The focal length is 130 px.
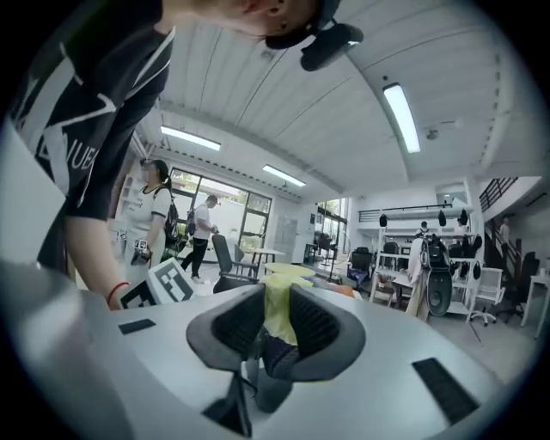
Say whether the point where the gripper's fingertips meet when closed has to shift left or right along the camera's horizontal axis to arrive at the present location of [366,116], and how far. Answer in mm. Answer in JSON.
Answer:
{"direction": "right", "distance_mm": 1315}

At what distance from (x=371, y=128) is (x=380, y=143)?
403mm

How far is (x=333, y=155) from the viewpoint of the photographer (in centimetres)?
248.5

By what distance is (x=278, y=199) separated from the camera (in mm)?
5012

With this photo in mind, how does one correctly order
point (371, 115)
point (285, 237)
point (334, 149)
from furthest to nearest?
point (285, 237)
point (334, 149)
point (371, 115)

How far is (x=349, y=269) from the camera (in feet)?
9.021

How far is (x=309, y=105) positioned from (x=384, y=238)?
296.4 cm

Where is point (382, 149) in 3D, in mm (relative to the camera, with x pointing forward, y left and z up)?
(1861, -1988, 1375)

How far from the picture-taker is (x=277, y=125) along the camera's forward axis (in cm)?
197.1

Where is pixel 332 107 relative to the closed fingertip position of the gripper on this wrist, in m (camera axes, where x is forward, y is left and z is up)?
(1.310, -0.783, 1.682)

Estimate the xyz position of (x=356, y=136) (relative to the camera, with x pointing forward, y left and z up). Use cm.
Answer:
(180.2, -135.7, 148.2)

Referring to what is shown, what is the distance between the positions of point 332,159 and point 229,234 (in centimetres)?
374.5

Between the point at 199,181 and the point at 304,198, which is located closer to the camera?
the point at 199,181

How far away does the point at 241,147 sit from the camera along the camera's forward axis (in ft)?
8.792

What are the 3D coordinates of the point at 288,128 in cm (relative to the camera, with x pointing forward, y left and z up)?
(199.8, -18.5, 164.9)

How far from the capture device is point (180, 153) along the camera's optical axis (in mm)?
3033

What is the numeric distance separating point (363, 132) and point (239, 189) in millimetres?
3943

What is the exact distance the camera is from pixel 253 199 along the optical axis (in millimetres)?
4721

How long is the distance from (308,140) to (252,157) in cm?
151.4

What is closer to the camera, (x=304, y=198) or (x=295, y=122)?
(x=295, y=122)

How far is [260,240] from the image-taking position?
4.852 metres

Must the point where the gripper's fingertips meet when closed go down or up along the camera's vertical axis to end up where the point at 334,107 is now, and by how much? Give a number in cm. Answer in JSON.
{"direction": "up", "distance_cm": 168.1}

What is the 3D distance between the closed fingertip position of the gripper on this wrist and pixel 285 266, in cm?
149.7

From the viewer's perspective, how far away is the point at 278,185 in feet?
15.109

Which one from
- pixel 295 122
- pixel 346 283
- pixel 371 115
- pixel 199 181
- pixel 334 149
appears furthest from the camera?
pixel 199 181

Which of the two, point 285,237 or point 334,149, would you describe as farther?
point 285,237

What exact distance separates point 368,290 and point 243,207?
4.455 m
